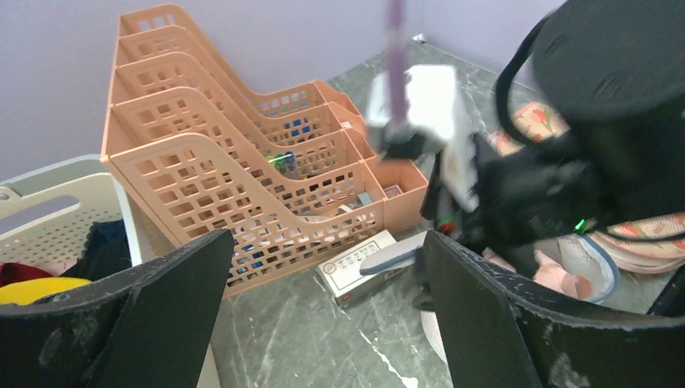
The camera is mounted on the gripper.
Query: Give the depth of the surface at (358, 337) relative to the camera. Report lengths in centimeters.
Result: approx. 43.7 cm
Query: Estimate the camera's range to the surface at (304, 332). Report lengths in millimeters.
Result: approx. 448 mm
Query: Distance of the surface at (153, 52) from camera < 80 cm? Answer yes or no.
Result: yes
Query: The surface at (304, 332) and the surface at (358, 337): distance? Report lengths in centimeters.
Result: approx. 6.9 cm
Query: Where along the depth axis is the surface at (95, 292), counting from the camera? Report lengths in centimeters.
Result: approx. 8.0 cm
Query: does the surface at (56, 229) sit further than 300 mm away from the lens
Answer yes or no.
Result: yes
